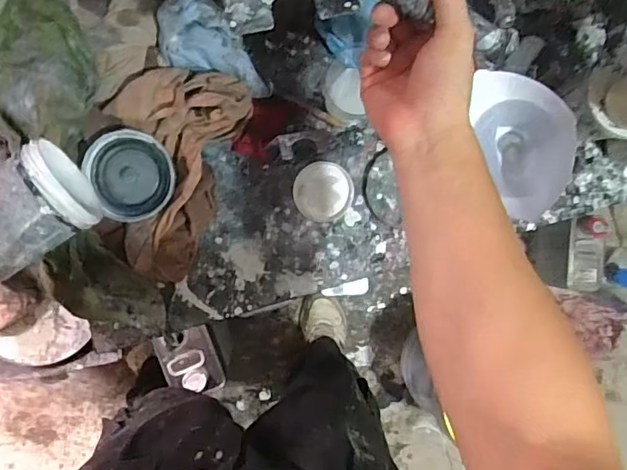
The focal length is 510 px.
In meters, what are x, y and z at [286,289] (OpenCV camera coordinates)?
(-0.033, 0.064, 0.612)

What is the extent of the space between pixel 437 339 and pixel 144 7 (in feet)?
1.479

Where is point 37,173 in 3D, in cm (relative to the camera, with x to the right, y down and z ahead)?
(-23.4, -5.2, 42.3)

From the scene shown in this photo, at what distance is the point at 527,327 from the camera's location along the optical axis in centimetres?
32.9

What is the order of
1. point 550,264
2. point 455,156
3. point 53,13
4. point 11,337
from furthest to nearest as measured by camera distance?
point 550,264 > point 11,337 > point 53,13 > point 455,156

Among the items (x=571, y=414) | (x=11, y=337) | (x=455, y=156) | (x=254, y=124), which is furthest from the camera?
(x=11, y=337)

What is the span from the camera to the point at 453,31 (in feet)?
1.190

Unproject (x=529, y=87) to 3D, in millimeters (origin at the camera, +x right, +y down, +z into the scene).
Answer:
(206, -141, 499)

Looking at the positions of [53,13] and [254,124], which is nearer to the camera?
[53,13]

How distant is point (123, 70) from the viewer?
21.30 inches

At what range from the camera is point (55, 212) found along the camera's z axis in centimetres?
43.0

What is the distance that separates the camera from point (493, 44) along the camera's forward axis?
39.3 cm

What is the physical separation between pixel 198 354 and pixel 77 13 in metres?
0.653

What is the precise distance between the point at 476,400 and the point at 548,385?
0.045 m

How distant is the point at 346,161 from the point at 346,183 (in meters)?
0.027

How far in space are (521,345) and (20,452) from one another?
132.5 centimetres

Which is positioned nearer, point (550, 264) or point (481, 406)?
point (481, 406)

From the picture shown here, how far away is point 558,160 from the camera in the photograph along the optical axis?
0.504 meters

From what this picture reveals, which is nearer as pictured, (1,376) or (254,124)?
(254,124)

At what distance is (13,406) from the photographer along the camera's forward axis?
123.3 centimetres

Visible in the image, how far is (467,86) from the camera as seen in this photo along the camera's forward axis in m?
0.371

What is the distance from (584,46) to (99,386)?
1.183 meters

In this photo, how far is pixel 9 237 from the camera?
1.392 ft
